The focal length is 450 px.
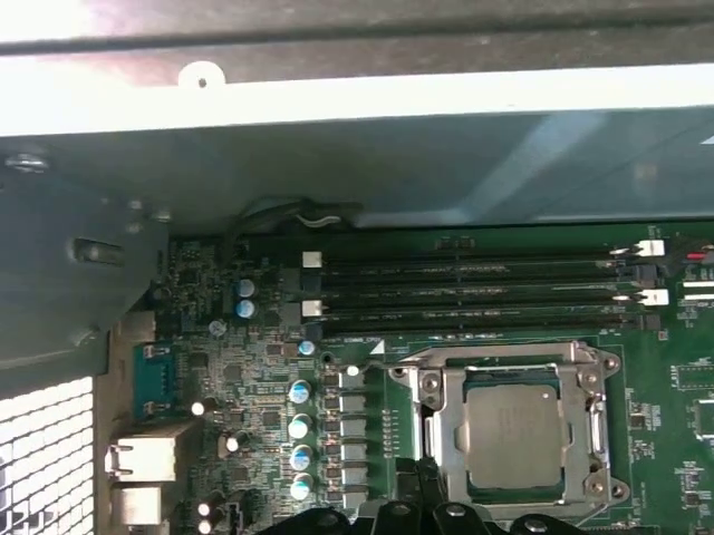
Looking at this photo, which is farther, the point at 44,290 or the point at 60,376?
the point at 60,376

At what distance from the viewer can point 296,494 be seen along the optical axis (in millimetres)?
188

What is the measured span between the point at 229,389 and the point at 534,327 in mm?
139

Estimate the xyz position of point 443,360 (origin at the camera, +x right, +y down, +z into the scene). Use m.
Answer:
(0.038, 0.039, 0.196)

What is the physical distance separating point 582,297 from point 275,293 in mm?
137

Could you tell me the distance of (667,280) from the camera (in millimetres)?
199

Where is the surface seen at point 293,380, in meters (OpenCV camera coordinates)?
(-0.028, 0.049, 0.199)

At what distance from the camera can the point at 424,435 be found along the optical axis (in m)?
0.19

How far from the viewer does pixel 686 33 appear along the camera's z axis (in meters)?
0.05

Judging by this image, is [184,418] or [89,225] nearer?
[89,225]

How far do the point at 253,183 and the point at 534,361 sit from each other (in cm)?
14.2

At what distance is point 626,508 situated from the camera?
19.3cm

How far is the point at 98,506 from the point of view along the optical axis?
16.3cm

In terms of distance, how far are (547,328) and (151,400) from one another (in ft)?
0.58

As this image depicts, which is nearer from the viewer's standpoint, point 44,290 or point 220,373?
point 44,290

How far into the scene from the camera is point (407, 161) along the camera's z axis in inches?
4.93

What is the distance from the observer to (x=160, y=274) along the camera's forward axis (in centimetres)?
16.3

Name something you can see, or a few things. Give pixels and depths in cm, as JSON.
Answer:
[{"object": "motherboard", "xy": [258, 378], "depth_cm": 19.9}, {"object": "seated cpu", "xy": [514, 436], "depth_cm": 18.7}]
